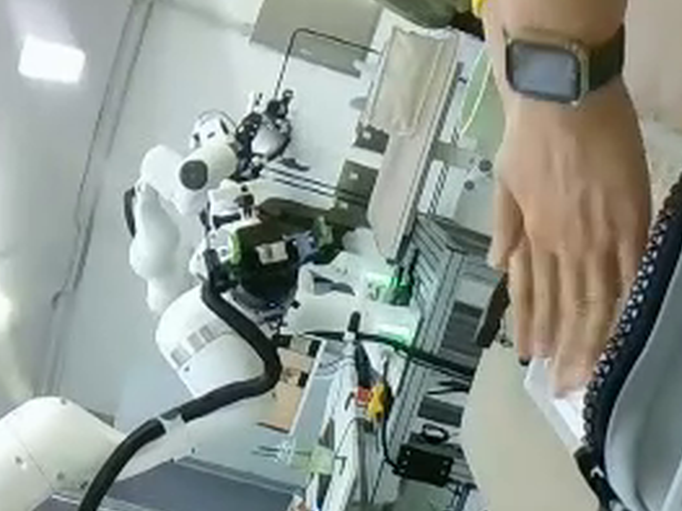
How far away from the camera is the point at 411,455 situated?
92.54 inches

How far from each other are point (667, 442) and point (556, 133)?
167 mm

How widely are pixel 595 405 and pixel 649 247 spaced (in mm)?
84

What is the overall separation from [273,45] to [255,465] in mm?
2157

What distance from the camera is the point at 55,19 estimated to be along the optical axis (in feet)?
12.842

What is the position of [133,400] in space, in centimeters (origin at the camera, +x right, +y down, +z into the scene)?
(-111.3, 74.9, 488.4)

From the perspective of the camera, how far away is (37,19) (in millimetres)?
3720

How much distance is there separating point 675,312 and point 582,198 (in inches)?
3.17

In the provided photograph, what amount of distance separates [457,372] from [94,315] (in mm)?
3153

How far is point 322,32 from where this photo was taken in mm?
4832

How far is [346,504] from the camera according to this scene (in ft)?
7.377

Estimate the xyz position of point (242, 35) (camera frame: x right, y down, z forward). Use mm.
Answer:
(-533, -1170, 4885)

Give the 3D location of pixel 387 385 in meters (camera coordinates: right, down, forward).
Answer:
(0.114, 0.319, 2.301)

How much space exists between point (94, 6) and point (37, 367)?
1.844 metres

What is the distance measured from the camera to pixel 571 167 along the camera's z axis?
18.73 inches

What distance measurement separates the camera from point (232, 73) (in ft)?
16.084

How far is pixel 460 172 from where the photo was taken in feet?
8.620

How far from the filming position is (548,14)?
17.18 inches
